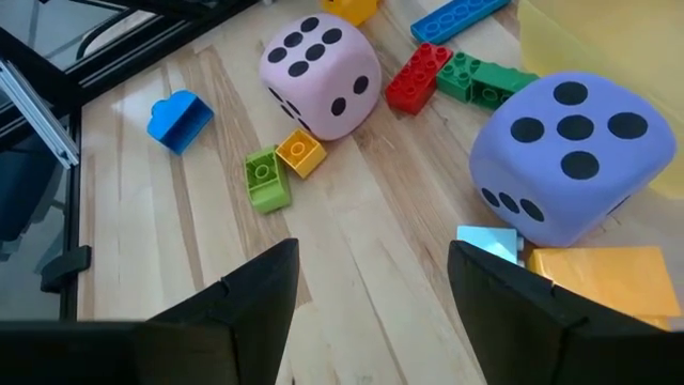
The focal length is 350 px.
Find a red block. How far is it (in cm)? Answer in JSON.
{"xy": [424, 74], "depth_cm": 30.7}
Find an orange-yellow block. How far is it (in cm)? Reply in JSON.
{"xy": [599, 272], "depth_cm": 19.6}
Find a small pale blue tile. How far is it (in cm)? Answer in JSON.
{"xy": [491, 241], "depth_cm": 23.6}
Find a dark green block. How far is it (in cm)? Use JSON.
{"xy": [482, 79], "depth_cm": 27.6}
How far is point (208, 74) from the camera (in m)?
0.44
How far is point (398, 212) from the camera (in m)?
0.28
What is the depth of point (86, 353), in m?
0.04
